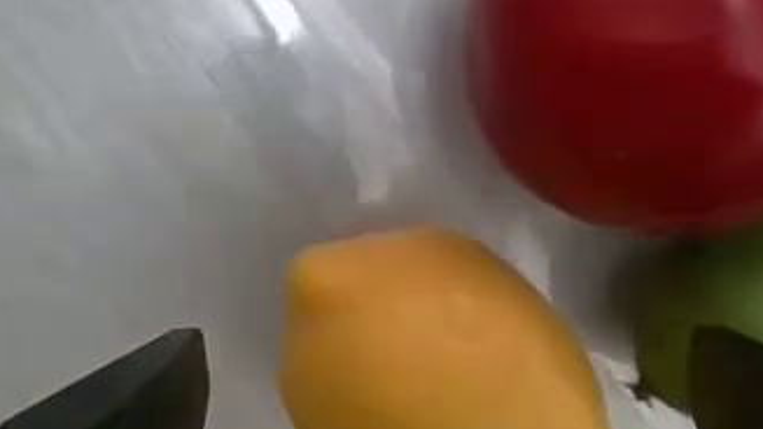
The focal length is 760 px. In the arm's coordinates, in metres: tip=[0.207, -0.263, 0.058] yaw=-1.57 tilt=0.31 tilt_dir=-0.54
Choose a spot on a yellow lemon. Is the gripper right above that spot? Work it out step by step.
Yellow lemon: at (444, 404)
Where the gripper would land: (418, 336)
Error right in the picture: about 0.004 m
Error up in the picture: about -0.011 m
Picture right, in the arm's axes = (cos(yaw), sin(yaw)) = (cos(-1.57), sin(-1.57)) = (0.001, -1.000)
Picture up, in the arm's axes = (-sin(yaw), cos(yaw)) = (1.000, 0.001)
Move = error right * picture right + error up * picture up = 0.004 * (0.001, -1.000) + (-0.011) * (1.000, 0.001) = (-0.011, -0.004) m
Target = tip + move = (0.207, -0.263) + (-0.011, -0.004) = (0.196, -0.267) m
Length of the move = sqrt((-0.011)^2 + (-0.004)^2) = 0.012 m
Lined up (within 0.02 m)? 0.012 < 0.02, so yes
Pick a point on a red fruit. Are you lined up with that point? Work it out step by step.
Red fruit: at (675, 19)
Where the gripper would land: (418, 336)
Error right in the picture: about 0.036 m
Error up in the picture: about 0.051 m
Picture right, in the arm's axes = (cos(yaw), sin(yaw)) = (cos(-1.57), sin(-1.57)) = (0.001, -1.000)
Picture up, in the arm's axes = (-sin(yaw), cos(yaw)) = (1.000, 0.001)
Move = error right * picture right + error up * picture up = 0.036 * (0.001, -1.000) + 0.051 * (1.000, 0.001) = (0.051, -0.036) m
Target = tip + move = (0.207, -0.263) + (0.051, -0.036) = (0.258, -0.299) m
Length of the move = sqrt(0.051^2 + (-0.036)^2) = 0.062 m
Lined up (within 0.02 m)? 0.062 >= 0.02, so no
